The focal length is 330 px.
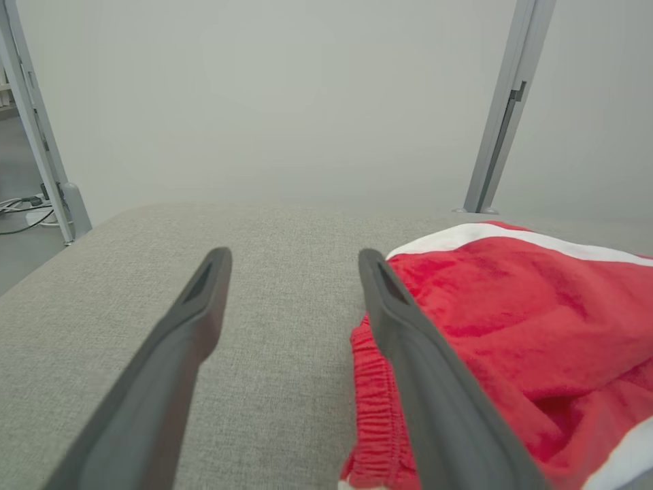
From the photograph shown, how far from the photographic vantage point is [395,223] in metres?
0.416

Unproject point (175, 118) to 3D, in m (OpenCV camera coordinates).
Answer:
(-0.328, -0.276, 0.697)

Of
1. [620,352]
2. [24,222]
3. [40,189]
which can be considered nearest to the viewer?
[620,352]

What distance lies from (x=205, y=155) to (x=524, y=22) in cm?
66.4

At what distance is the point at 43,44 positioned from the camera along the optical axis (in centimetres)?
63.1

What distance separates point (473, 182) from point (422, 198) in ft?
0.357

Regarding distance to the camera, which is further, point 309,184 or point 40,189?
point 40,189

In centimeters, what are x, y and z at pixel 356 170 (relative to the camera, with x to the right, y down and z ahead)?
(6.6, -16.4, 72.9)

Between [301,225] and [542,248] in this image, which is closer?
[542,248]

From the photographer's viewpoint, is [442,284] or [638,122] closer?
[442,284]

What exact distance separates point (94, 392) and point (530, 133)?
0.796 metres

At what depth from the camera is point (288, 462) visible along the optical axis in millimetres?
178

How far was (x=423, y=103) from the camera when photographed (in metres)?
0.650

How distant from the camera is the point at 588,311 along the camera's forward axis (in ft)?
0.666

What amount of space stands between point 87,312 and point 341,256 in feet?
0.758

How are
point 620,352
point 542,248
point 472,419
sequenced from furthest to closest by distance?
point 542,248 > point 620,352 > point 472,419

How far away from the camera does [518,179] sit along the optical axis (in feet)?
2.388

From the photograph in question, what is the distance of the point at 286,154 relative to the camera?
723 mm

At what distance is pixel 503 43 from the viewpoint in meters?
0.589

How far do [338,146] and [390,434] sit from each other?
637mm

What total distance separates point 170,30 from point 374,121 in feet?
1.436

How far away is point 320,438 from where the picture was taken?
7.42 inches

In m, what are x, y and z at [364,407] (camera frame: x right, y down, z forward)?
(0.016, 0.068, 0.143)
